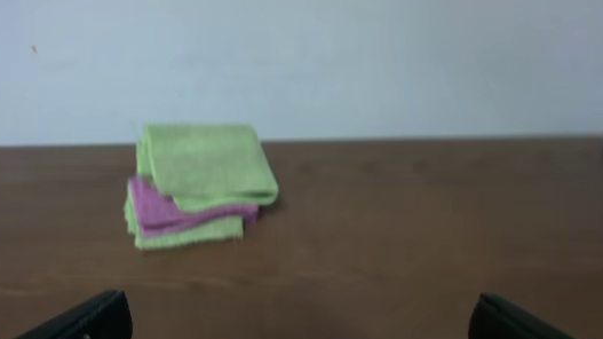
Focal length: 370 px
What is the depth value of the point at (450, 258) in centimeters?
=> 47.7
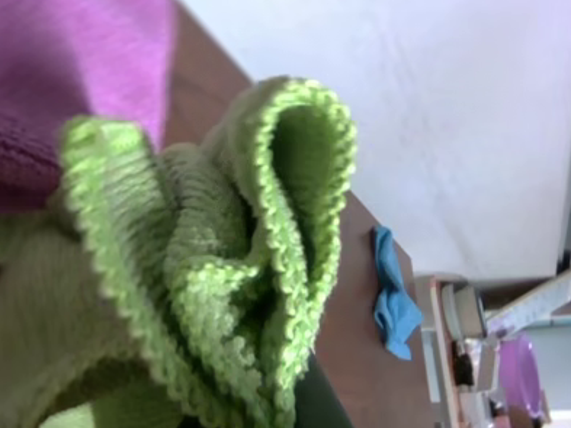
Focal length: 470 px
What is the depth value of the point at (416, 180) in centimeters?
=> 87.8
